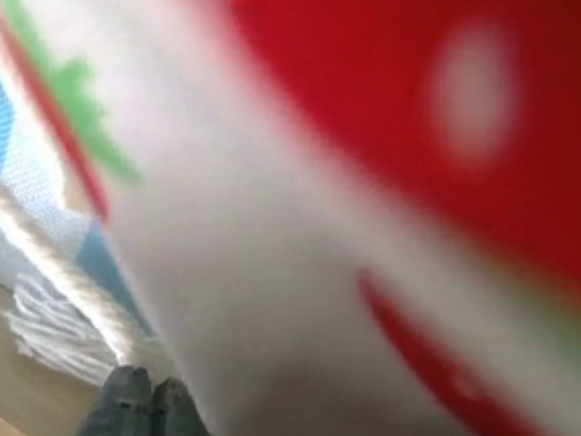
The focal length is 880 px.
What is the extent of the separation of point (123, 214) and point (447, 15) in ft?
0.178

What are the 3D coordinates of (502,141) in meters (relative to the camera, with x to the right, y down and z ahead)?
(0.020, -0.007, 0.090)

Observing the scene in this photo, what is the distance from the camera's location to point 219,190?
0.369 ft

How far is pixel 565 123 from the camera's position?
87 millimetres

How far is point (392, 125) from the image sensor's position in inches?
3.70

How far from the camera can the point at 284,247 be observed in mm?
111

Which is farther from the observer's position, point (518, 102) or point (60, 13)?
point (60, 13)

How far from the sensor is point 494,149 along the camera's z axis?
0.296ft

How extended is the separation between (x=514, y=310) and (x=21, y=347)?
93 millimetres

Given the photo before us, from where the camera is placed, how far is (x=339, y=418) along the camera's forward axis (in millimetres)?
117

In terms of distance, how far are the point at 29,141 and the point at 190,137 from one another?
44mm

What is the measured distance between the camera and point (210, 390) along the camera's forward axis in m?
0.128

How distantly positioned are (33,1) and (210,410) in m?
0.062

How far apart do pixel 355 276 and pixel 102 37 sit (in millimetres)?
43

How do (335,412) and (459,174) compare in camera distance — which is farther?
(335,412)

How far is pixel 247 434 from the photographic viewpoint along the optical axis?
0.413ft

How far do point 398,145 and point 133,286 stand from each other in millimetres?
52

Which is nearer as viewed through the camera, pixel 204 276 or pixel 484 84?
pixel 484 84

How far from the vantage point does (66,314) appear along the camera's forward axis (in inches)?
5.92

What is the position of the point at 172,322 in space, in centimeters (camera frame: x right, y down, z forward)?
(-1.8, 1.5, 12.8)

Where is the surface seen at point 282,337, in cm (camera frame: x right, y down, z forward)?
(-0.1, 1.6, 11.6)
